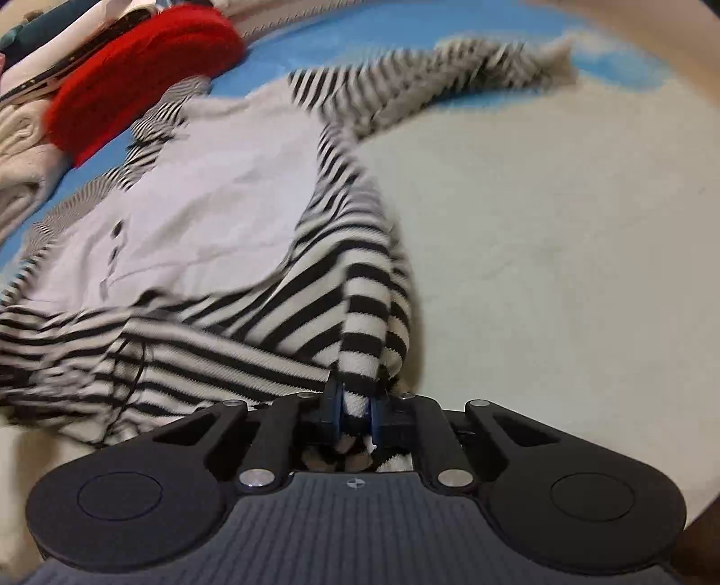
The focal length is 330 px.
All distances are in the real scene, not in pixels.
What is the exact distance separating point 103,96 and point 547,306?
1017 mm

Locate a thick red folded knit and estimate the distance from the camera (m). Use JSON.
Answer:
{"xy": [134, 85], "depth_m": 0.589}

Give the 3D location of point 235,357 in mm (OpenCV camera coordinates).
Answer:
(-62, 28, 163)

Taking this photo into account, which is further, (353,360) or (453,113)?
(453,113)

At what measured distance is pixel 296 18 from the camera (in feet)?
2.85

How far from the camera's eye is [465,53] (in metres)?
0.30

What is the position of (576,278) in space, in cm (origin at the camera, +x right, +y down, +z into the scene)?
(13.4, -1.5, 17.5)

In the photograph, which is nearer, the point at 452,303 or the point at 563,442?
the point at 563,442

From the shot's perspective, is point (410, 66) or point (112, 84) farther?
point (112, 84)

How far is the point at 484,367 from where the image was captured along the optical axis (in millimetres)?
164

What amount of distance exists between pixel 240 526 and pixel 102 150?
97.4 cm

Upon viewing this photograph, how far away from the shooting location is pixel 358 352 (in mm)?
120

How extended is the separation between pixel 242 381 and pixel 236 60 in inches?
34.76

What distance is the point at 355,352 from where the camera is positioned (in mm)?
120

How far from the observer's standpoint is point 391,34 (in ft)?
1.65

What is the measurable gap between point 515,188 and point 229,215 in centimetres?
22.8

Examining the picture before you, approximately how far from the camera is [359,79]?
0.34 meters

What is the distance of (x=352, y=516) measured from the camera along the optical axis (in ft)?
0.16
